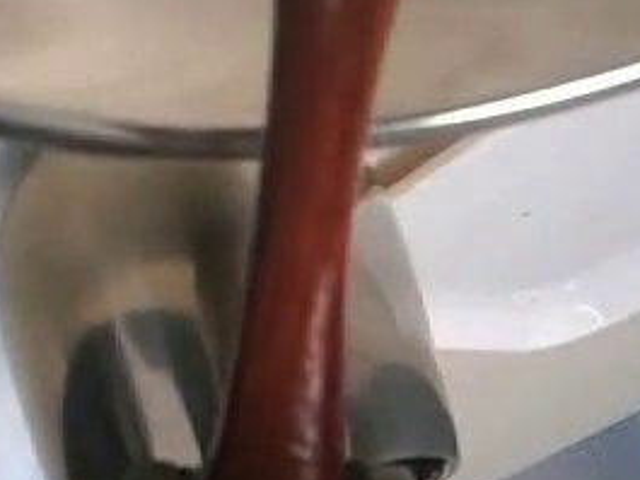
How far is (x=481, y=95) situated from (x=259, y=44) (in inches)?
0.85

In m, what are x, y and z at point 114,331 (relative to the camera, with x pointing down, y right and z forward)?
(0.014, -0.032, 0.184)

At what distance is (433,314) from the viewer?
1.251 ft

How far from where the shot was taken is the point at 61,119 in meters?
0.089

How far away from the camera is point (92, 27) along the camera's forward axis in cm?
9.5

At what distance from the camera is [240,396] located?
0.343 ft

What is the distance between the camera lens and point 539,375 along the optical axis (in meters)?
0.527

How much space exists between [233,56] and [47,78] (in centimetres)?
1.9

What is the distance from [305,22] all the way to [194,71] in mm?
14

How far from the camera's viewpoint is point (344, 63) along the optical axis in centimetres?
9.0

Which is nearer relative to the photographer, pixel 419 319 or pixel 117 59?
pixel 117 59

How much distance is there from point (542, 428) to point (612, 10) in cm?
55.9

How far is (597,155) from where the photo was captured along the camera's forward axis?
0.992 feet

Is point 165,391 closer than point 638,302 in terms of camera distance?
Yes

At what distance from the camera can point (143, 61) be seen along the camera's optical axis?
9.7cm

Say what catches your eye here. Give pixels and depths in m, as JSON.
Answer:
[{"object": "clamped spoon", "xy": [317, 138], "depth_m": 0.093}]

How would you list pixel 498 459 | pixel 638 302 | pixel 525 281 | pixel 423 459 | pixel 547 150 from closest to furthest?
pixel 423 459
pixel 547 150
pixel 525 281
pixel 638 302
pixel 498 459

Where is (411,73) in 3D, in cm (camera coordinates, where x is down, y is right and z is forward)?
(-1.5, 0.8, 11.0)
